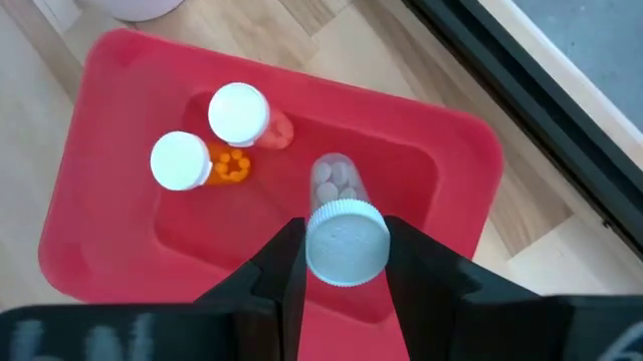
The distance from the camera to the medicine bottle near <342, 226> is 93 millimeters.
Of the red bin near <120, 74> and point <46, 38>, the camera is closer to the red bin near <120, 74>.
Of point <523, 55> and point <19, 127>, the one nearer the lens is point <523, 55>.
From the lens, point <461, 61> is about 181 millimeters away.
The actual distance between the medicine bottle near <342, 226> and the red bin near <120, 74> is close to 142 millimeters.
Point <178, 148> is at a depth of 142 millimeters.
